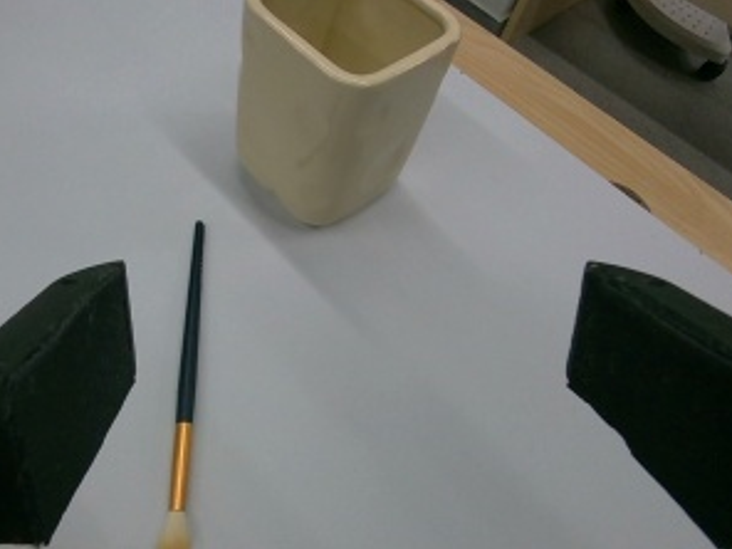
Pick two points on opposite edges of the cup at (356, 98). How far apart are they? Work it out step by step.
Physical size: about 9.5 cm
Edges: (244, 49), (420, 127)
Apparent size = sqrt((420 - 244)^2 + (127 - 49)^2) = 193 px
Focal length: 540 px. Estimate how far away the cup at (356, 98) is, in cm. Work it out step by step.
Depth = focal length * physical size / apparent size = 540 * 9.5 / 193 = 26.6 cm
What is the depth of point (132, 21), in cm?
38.0
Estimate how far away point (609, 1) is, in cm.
174.5
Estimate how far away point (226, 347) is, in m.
0.26
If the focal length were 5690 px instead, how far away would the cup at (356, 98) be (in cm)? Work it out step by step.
Depth = focal length * physical size / apparent size = 5690 * 9.5 / 193 = 280.1 cm
